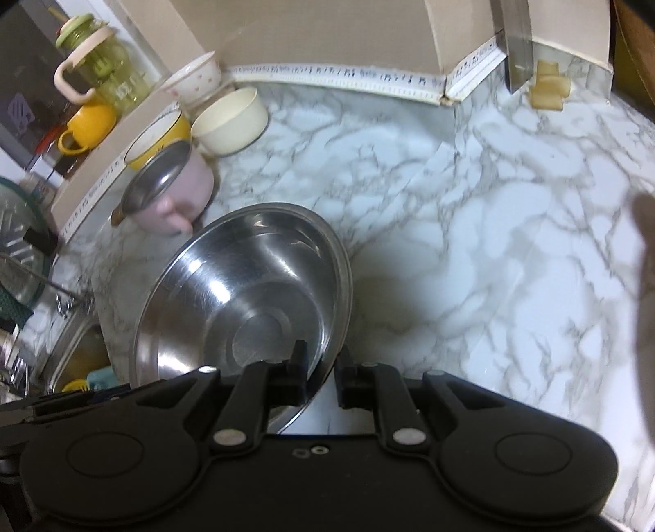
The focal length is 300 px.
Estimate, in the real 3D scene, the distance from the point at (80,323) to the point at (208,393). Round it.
51 centimeters
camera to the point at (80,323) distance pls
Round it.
41 centimeters
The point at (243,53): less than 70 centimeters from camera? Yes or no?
Yes
